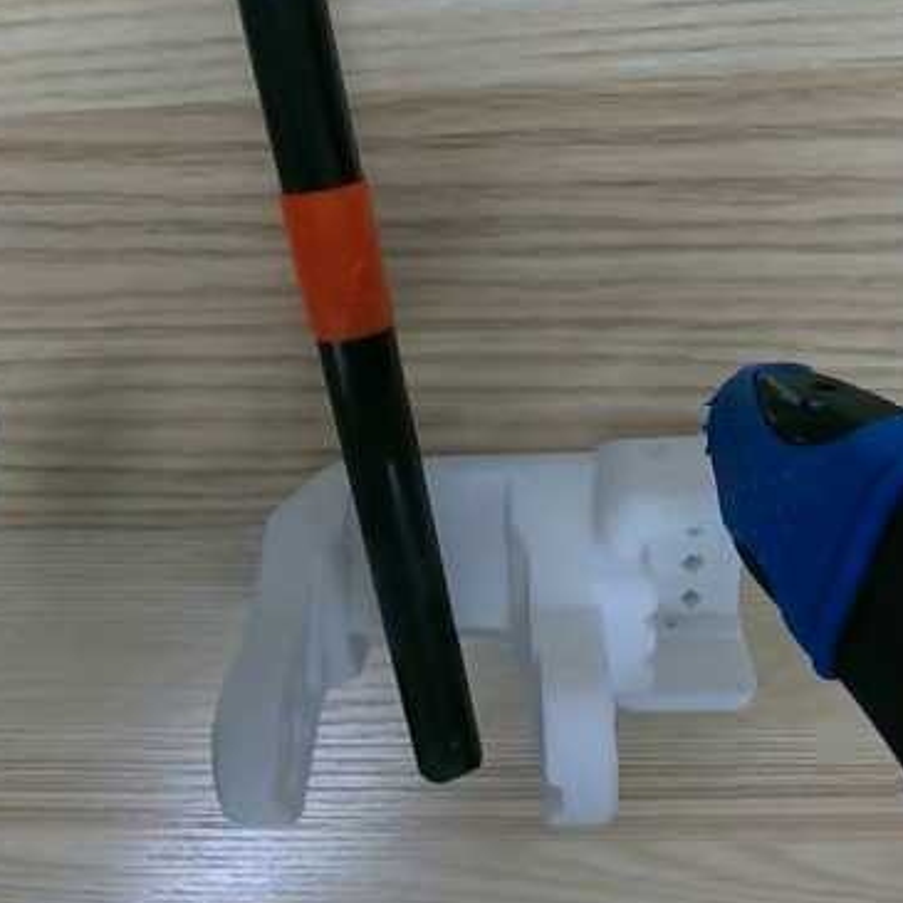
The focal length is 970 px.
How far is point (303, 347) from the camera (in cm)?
17.3
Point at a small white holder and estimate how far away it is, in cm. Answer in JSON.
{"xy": [594, 562], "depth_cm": 15.9}
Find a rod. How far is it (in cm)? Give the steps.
Position in the image: (397, 488)
Edge pixels: (301, 280), (381, 264)
Size in pixels = √((381 - 301)² + (280 - 264)²) = 82 px
Real size ≈ 1.2 cm
Depth = focal length × real size / size in pixels = 970 × 1.2 / 82 = 14.2 cm
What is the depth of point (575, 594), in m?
0.16
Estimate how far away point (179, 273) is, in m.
0.17
